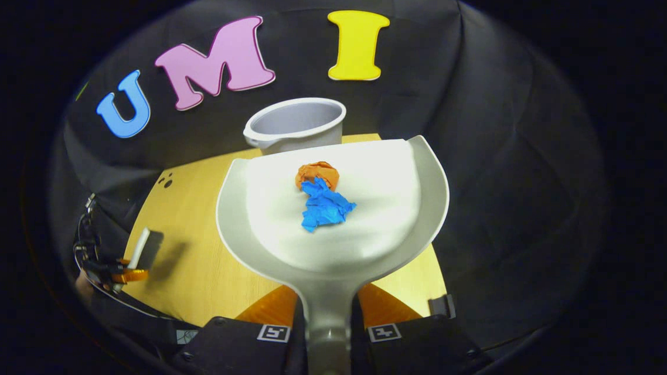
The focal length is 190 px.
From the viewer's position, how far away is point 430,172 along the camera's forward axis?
0.498 feet

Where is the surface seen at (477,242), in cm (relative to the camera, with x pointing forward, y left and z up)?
(52.0, -54.3, -22.4)

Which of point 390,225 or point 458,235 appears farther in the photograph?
point 458,235

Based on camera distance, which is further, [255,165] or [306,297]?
[255,165]

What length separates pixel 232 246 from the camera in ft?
0.41

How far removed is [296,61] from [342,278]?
1.775 feet

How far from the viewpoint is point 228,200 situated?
0.16m

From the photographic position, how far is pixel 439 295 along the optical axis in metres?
0.29

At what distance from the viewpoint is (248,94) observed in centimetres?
45.0

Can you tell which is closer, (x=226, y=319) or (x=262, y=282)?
(x=226, y=319)

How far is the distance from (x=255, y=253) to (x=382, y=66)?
58.3 cm

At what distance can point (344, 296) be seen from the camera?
0.10m

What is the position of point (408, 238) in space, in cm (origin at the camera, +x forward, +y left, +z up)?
(14.2, -6.3, -4.7)

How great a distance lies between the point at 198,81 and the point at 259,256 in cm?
57.8

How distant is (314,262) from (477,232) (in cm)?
68.2

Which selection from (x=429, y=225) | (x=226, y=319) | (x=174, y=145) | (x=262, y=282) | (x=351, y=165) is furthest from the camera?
(x=174, y=145)

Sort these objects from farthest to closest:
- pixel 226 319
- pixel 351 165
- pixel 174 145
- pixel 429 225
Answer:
pixel 174 145 → pixel 351 165 → pixel 429 225 → pixel 226 319

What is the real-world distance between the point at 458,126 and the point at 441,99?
12.7 cm

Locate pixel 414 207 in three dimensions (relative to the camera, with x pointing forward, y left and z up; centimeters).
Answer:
(15.7, -7.3, -1.9)

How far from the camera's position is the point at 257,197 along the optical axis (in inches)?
7.28

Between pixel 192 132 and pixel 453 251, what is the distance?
45.49 inches

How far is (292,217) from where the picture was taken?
0.564 ft

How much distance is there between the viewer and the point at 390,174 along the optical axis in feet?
0.58
